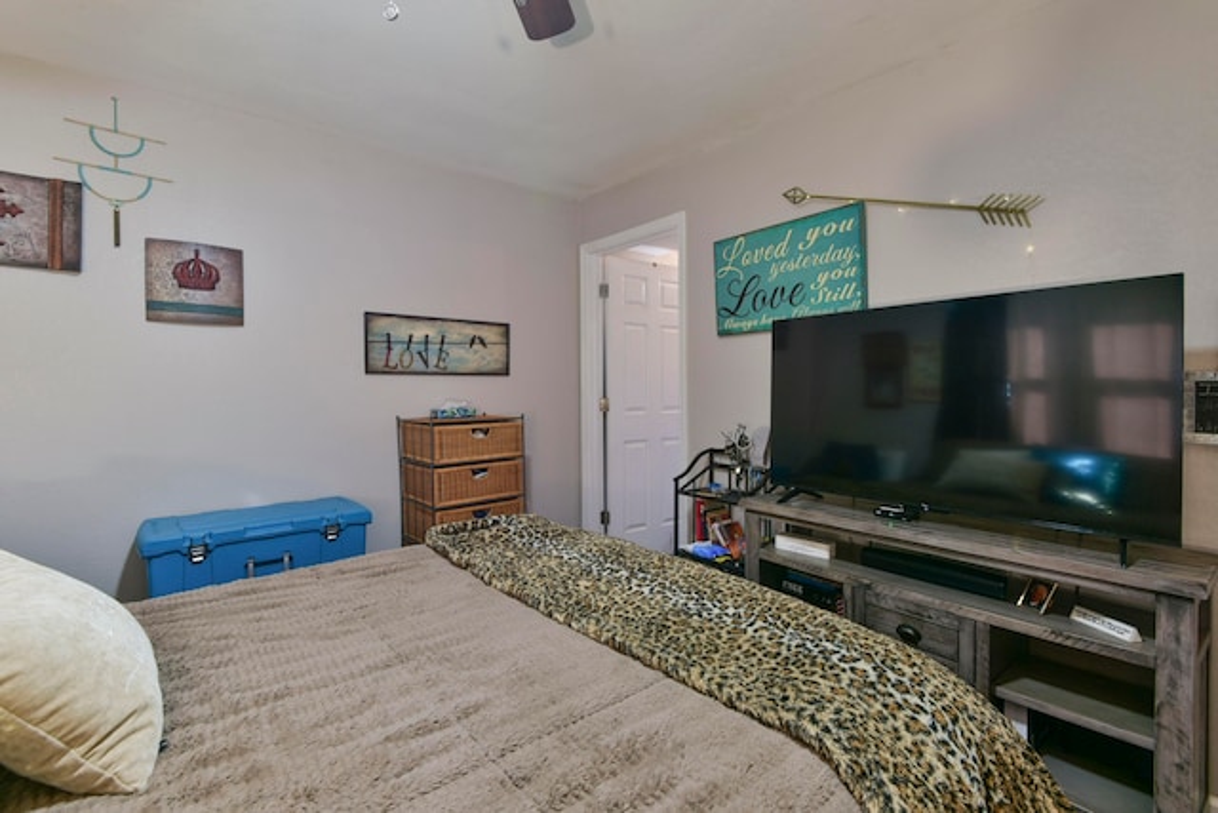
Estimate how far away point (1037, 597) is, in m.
1.716
